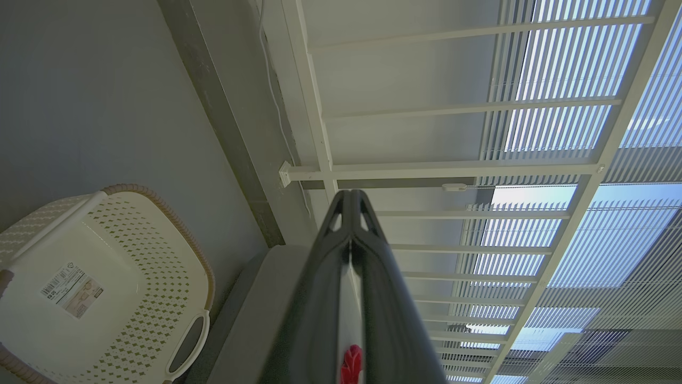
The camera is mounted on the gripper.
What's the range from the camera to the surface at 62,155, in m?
0.358

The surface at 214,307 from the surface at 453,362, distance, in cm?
180.4

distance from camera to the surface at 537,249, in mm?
997

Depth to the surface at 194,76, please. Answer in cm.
58.6

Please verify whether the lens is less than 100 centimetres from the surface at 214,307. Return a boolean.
True

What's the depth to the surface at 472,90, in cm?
86.4

